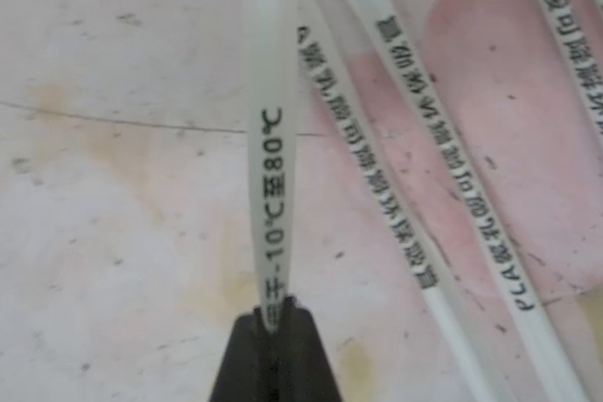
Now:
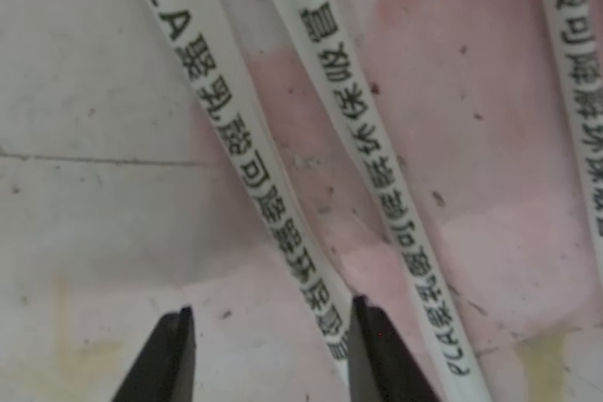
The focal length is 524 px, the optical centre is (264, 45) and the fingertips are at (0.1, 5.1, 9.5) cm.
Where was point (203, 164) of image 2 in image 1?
[319, 135]
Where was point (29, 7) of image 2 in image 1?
[213, 32]
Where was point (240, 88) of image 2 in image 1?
[342, 77]
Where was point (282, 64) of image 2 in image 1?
[369, 62]
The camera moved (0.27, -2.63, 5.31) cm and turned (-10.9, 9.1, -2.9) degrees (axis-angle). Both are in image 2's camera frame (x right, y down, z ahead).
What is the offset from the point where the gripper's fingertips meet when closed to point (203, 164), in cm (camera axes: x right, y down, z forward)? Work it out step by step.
In image 1: (319, 135)
Lens distortion: small
Without the rotation = (319, 135) rotated by (10.9, -9.1, 2.9) degrees = (233, 35)
Parallax in y = 35 - 164 = -129 px
Pixels from centre = 35 - 45 = -10 px
Depth = (focal length · move down - pixels from centre · move ahead) / parallax = (524 · (-2.63) - (-10) · 5.31) / (-129) = (-1378.12 - (-53.1)) / (-129) = -1325.02 / (-129) = 10.3 cm
Right of the camera = (x - centre x) · depth / focal length = (203 - 264) · 10.3 / 524 = -1.2 cm
Down from the camera = (y - centre y) · depth / focal length = (164 - 45) · 10.3 / 524 = 2.3 cm
From the fingertips = (right, down, depth) - fingertips = (-1.2, 2.3, 10.3) - (0.1, 5.1, 9.5) = (-1.3, -2.8, 0.8) cm
Would the fingertips close on that exact spot? no
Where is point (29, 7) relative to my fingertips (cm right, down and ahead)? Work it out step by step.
In image 1: (213, 32)
Lens distortion: small
Without the rotation = (213, 32) rotated by (10.9, -9.1, 2.9) degrees = (128, -76)
Parallax in x = 128 - 29 = 99 px
Pixels from centre = 128 - 264 = -136 px
Depth = (focal length · move right - pixels from centre · move ahead) / parallax = (524 · 0.27 - (-136) · 5.31) / 99 = (141.48 - (-722.16)) / 99 = 863.64 / 99 = 8.7 cm
Right of the camera = (x - centre x) · depth / focal length = (29 - 264) · 8.7 / 524 = -3.9 cm
Down from the camera = (y - centre y) · depth / focal length = (7 - 45) · 8.7 / 524 = -0.6 cm
From the fingertips = (right, down, depth) - fingertips = (-3.9, -0.6, 8.7) - (0.1, 5.1, 9.5) = (-4.0, -5.7, -0.8) cm
Would the fingertips close on that exact spot? no
